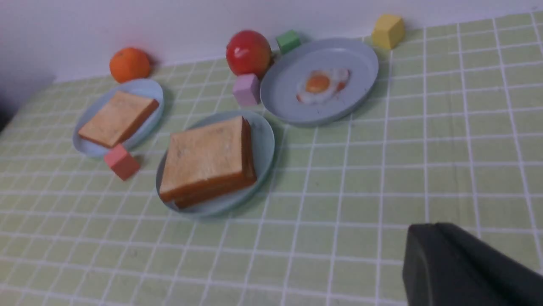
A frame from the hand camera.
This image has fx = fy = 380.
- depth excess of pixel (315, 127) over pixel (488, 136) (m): 0.104
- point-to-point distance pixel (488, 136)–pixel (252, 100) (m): 0.343
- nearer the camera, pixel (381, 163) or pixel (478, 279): pixel (478, 279)
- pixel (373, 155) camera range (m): 0.487
